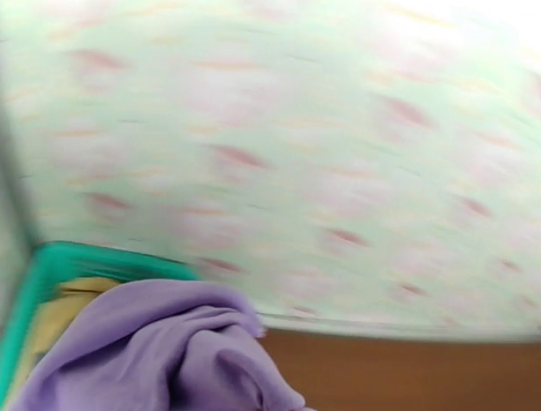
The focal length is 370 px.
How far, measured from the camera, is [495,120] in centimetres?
35.2

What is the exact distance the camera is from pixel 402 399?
1.798 ft

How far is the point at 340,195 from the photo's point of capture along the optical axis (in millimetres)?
440

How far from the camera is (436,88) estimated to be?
1.096ft

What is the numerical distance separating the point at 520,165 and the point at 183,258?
48.5cm

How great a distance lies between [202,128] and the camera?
1.235 feet

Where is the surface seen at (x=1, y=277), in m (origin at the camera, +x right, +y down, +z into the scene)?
(-0.390, 0.092, 0.418)

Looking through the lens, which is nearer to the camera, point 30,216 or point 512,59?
point 512,59

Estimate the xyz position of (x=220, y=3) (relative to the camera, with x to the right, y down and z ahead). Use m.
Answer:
(-0.044, -0.176, 0.284)

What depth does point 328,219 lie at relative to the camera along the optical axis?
468 mm

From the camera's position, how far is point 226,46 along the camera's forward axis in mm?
313

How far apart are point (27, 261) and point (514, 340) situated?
3.298 feet

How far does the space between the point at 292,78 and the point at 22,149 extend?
0.340 m

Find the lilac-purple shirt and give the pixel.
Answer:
(144, 367)

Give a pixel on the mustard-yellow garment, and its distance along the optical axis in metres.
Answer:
(55,318), 0.457 metres

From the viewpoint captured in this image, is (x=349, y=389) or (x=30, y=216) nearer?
(x=30, y=216)

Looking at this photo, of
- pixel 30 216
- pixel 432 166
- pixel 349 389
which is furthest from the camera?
pixel 349 389

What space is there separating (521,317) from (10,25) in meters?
1.046

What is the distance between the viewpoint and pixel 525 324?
0.711 metres
